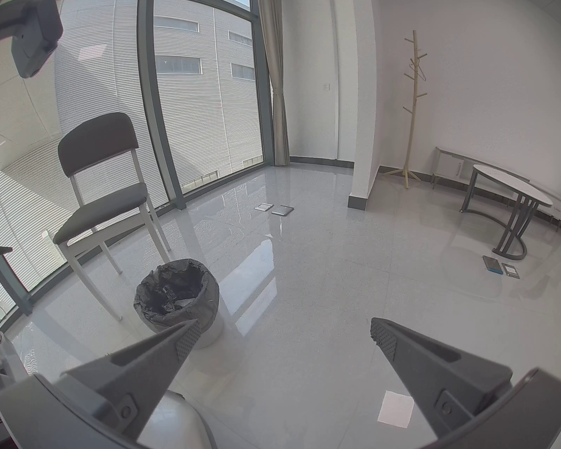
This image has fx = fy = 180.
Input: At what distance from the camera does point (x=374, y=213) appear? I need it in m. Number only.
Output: 1.228
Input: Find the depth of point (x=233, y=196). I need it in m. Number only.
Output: 1.651
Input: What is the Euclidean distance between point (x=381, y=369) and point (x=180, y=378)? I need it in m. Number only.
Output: 0.625
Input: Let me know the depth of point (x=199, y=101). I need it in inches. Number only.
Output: 59.3
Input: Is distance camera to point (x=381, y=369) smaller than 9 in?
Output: no
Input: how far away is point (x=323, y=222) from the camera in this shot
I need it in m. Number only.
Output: 1.160
